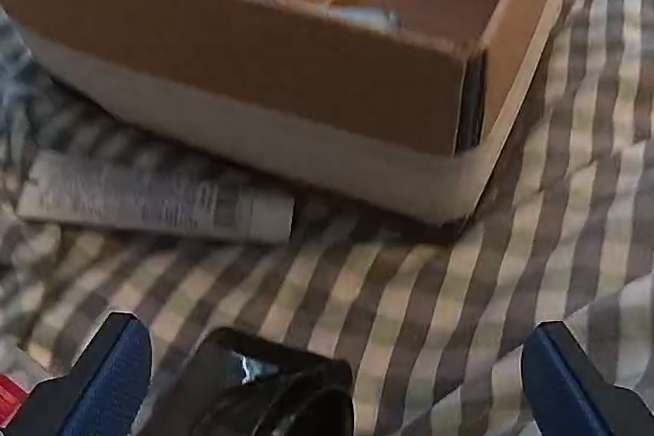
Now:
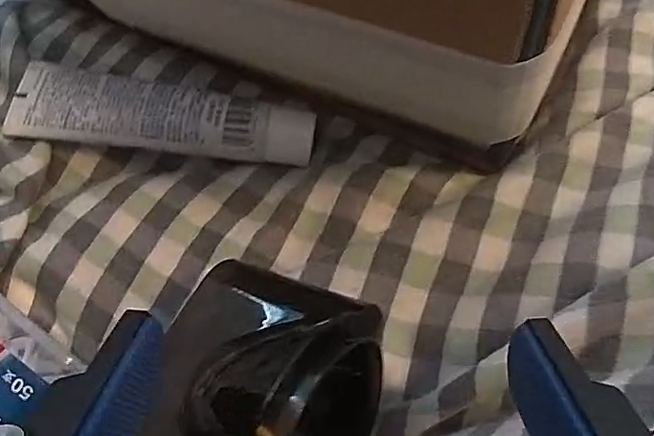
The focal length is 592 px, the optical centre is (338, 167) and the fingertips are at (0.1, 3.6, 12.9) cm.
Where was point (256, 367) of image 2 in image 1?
[244, 411]
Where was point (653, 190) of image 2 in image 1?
[585, 252]
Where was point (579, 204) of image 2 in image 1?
[521, 269]
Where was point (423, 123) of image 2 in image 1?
[383, 206]
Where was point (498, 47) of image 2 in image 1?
[438, 145]
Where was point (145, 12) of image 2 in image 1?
[141, 111]
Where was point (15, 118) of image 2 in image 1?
[29, 202]
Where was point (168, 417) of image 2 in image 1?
out of view
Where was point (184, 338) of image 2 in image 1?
[186, 393]
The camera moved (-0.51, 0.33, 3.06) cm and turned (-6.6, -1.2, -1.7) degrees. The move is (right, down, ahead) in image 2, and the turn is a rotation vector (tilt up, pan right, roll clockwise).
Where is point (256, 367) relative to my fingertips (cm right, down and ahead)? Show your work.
Same point in image 1: (244, 411)
Lens distortion: too large to triangulate
Estimated depth ≈ 12.3 cm
Right of the camera ≈ -1.8 cm
Down from the camera ≈ 4.4 cm
From the fingertips = (right, down, depth) - fingertips = (-1.8, 4.4, 12.3) - (0.1, 3.6, 12.9) = (-1.9, 0.8, -0.6) cm
Between the fingers? yes
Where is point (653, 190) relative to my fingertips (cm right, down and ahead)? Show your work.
Same point in image 1: (585, 252)
Lens distortion: too large to triangulate
Estimated depth ≈ 15.3 cm
Right of the camera ≈ 9.1 cm
Down from the camera ≈ 0.7 cm
From the fingertips = (right, down, depth) - fingertips = (9.1, 0.7, 15.3) - (0.1, 3.6, 12.9) = (9.0, -2.9, 2.4) cm
Between the fingers? no
